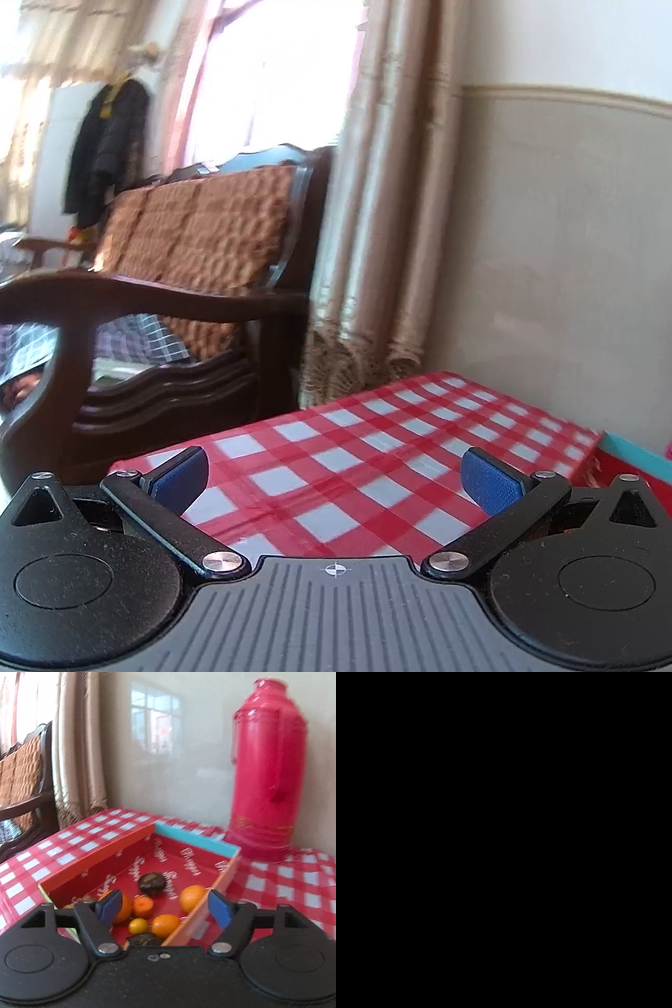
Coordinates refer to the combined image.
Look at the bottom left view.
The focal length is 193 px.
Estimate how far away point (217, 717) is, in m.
0.403
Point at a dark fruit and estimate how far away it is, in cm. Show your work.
Pixel: (152, 883)
Edges: (139, 890), (165, 877)
Apparent span = sqrt((165 - 139)^2 + (890 - 877)^2) = 29 px
Actual span ≈ 4.1 cm
Distance = focal length * actual span / apparent span = 193 * 4.1 / 29 = 27.3 cm
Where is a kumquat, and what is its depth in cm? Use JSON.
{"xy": [138, 925], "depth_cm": 20.9}
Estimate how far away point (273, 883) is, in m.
0.295
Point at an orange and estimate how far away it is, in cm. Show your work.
Pixel: (191, 897)
Edges: (181, 907), (200, 885)
Apparent span = sqrt((200 - 181)^2 + (907 - 885)^2) = 29 px
Actual span ≈ 3.7 cm
Distance = focal length * actual span / apparent span = 193 * 3.7 / 29 = 24.6 cm
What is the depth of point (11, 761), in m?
0.887
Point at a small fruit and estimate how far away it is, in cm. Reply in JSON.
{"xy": [143, 906], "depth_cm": 23.5}
